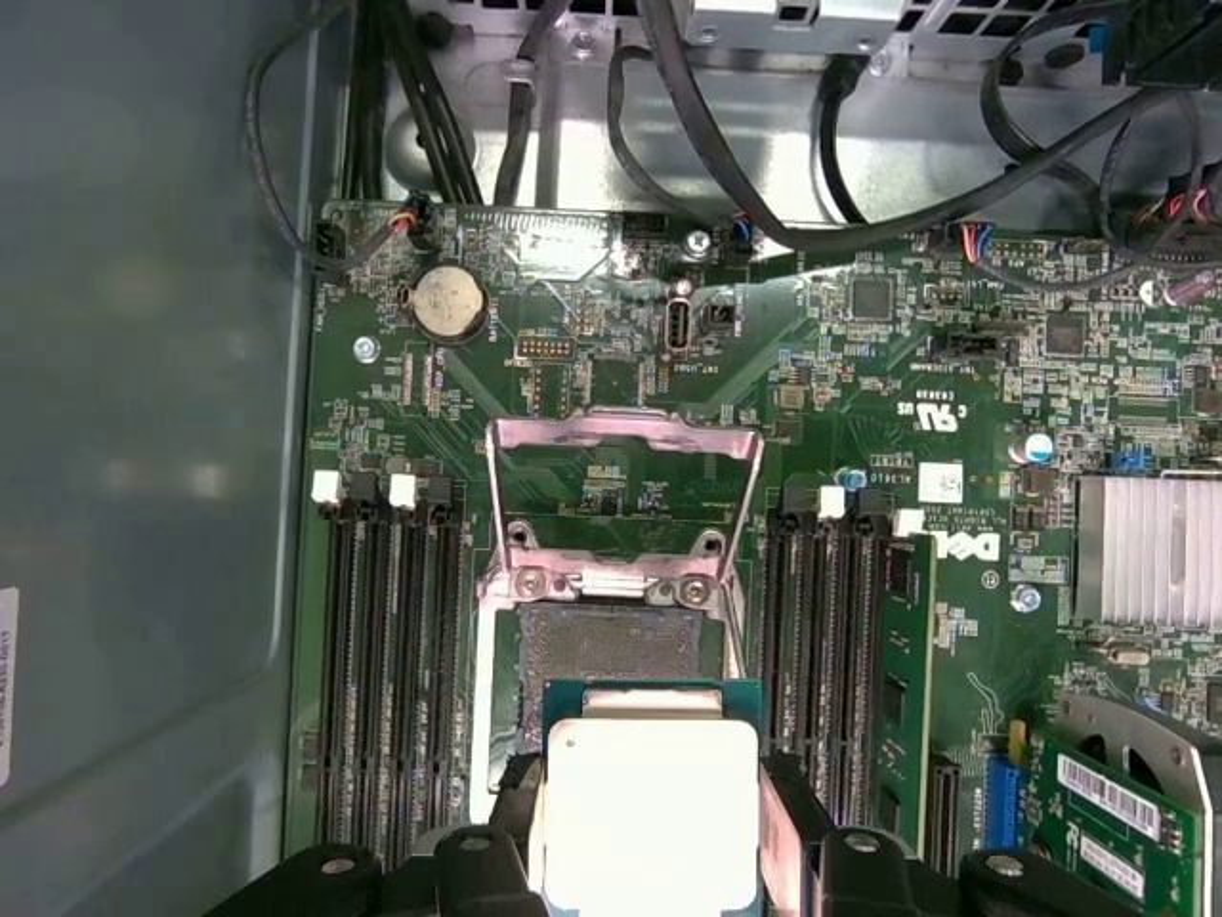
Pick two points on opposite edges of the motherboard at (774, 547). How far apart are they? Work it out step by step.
Actual span ≈ 25.5 cm
Opposite edges: (302, 528), (1208, 565)
Span in pixels = √((1208 − 302)² + (565 − 528)²) = 907 px
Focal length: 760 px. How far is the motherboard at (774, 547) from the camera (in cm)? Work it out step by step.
Distance = focal length × actual span ÷ span in pixels = 760 × 25.5 ÷ 907 = 21.4 cm
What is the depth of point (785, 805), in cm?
12.9
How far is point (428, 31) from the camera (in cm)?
23.7
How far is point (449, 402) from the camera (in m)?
0.221
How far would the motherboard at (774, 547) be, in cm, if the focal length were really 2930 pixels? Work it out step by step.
Distance = focal length × actual span ÷ span in pixels = 2930 × 25.5 ÷ 907 = 82.4 cm
